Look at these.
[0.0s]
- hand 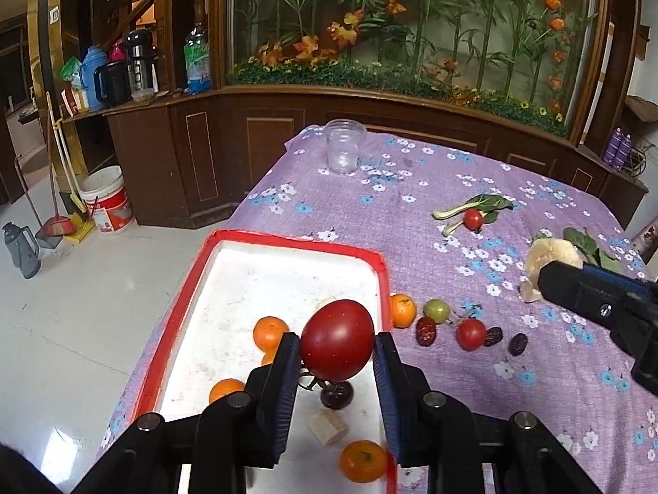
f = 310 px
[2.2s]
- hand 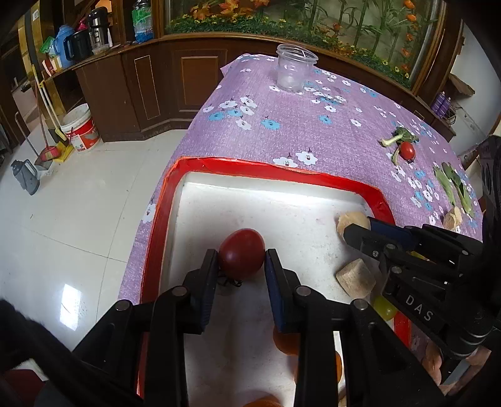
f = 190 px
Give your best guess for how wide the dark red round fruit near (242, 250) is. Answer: 2.8 cm
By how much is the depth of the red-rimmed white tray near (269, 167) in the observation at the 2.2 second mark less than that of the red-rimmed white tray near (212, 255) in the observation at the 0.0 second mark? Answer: 19.0 cm
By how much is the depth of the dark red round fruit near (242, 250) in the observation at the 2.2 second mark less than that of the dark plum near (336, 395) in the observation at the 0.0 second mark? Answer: 12.3 cm
